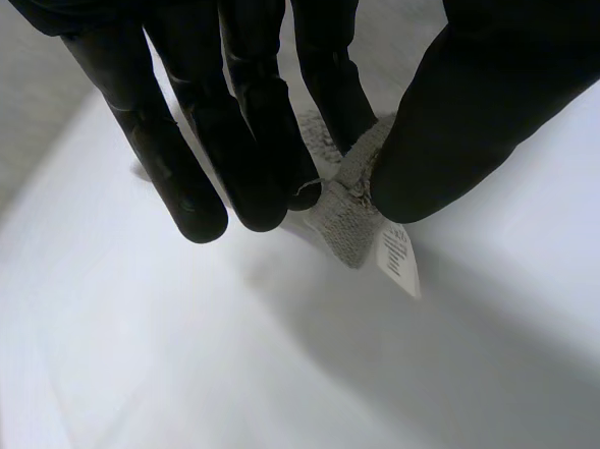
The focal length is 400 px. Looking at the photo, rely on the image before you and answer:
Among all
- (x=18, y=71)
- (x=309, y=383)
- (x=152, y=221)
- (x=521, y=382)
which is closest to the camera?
(x=521, y=382)

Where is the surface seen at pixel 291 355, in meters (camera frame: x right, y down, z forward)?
(-0.005, 0.087, 0.262)

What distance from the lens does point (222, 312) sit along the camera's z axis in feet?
1.012

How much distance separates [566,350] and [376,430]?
0.347ft

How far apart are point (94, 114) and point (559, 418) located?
700mm

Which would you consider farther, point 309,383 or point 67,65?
point 67,65

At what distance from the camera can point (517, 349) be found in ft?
0.648

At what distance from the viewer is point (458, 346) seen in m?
0.212

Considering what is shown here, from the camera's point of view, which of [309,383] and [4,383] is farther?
[4,383]

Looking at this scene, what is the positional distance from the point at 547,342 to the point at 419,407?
2.88 inches

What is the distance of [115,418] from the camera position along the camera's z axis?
32.5 centimetres

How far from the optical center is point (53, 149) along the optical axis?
0.666 meters

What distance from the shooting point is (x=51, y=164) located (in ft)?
2.148

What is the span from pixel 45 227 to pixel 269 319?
43.4cm

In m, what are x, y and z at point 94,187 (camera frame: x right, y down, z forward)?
(-0.268, -0.048, 0.527)

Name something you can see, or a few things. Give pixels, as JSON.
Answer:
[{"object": "small white label", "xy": [397, 256]}]

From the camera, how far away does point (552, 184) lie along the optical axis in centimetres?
22.4

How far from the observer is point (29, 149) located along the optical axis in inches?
25.42
